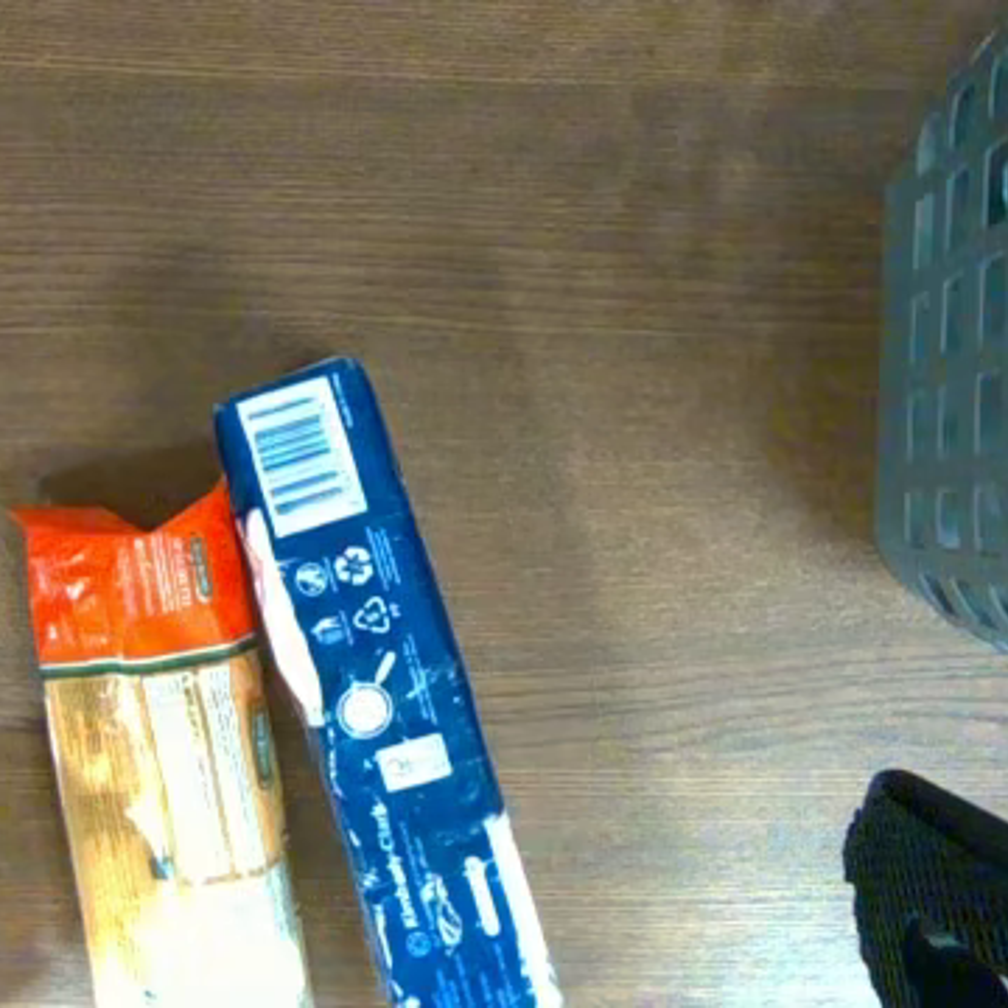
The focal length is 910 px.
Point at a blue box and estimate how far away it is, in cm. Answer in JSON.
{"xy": [368, 659], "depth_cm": 29.2}
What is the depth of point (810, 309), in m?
0.377
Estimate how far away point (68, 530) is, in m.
0.335
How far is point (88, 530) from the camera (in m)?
0.334
